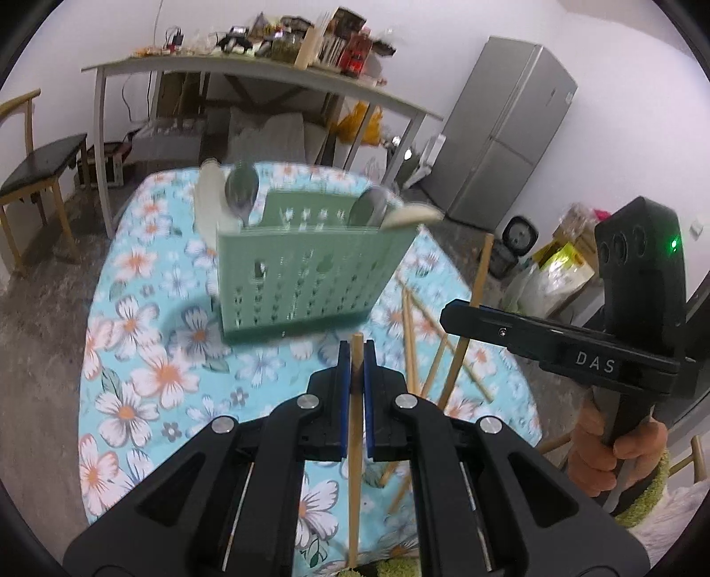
viewer distance to the spot at (466, 123): 1.747 m
range to the perforated green plastic basket seen at (306, 284): 0.244 m
the floral tabletop seen at (133, 355)–the spot at (216, 93) distance: 1.837 m
